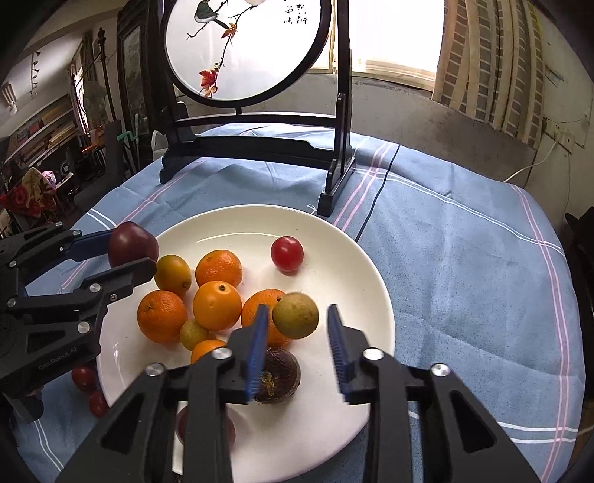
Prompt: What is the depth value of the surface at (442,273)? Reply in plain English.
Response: Its depth is about 0.212 meters.

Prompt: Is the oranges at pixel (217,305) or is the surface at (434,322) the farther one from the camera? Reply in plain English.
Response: The surface at (434,322) sits farther back.

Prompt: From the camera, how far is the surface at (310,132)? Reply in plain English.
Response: It's about 0.469 meters away.

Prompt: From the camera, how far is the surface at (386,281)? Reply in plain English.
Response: Its depth is about 0.213 meters.

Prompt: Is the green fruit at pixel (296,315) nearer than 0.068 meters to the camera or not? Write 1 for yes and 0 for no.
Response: 0

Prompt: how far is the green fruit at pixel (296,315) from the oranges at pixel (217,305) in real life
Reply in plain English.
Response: My estimate is 0.068 meters.

